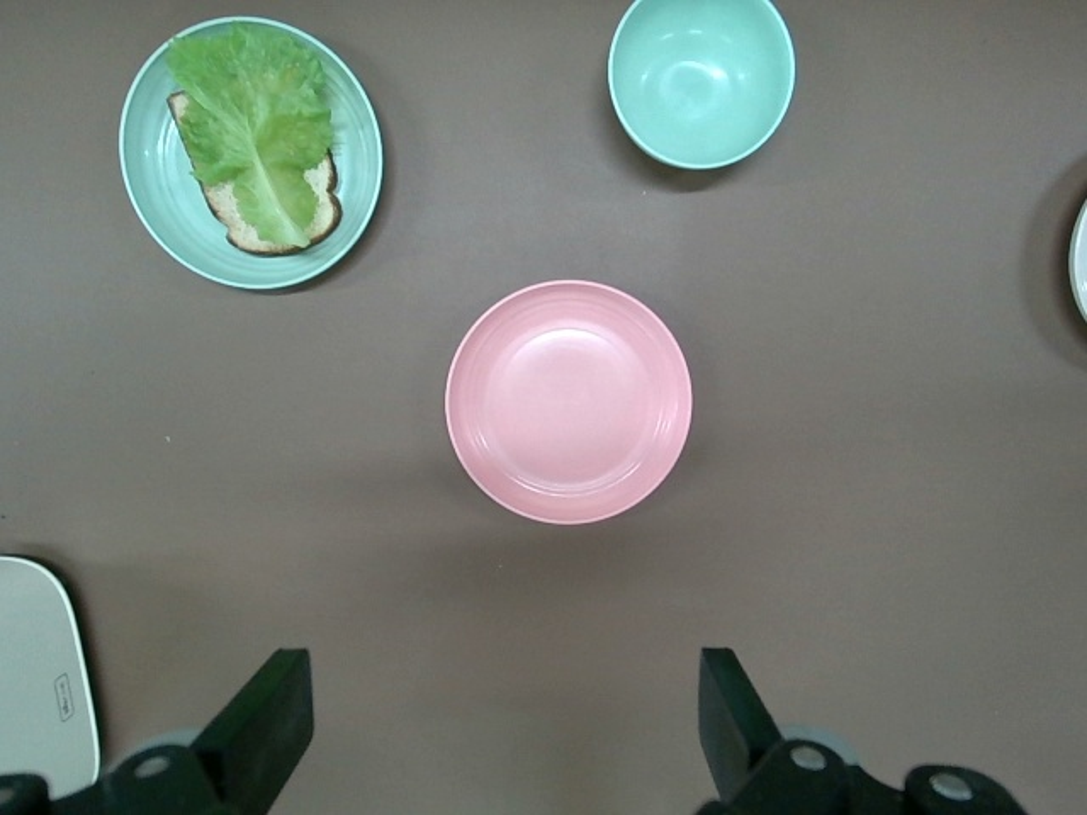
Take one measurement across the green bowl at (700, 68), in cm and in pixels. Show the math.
Real size: about 13.3 cm
Opposite edges: (610, 84), (794, 84)
Apparent size = 794 - 610 = 184 px
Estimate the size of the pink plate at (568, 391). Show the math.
Real size: about 19.8 cm
Opposite edges: (445, 402), (690, 402)
Apparent size = 690 - 445 = 245 px
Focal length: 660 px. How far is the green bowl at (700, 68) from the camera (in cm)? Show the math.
Depth = focal length * real size / apparent size = 660 * 13.3 / 184 = 47.7 cm
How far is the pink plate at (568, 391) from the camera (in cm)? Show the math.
Depth = focal length * real size / apparent size = 660 * 19.8 / 245 = 53.3 cm
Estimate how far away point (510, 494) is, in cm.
54.9
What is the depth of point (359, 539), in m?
0.570
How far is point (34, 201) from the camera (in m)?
0.526
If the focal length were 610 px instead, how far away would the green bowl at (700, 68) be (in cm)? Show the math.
Depth = focal length * real size / apparent size = 610 * 13.3 / 184 = 44.1 cm
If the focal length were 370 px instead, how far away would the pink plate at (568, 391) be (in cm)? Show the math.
Depth = focal length * real size / apparent size = 370 * 19.8 / 245 = 29.9 cm
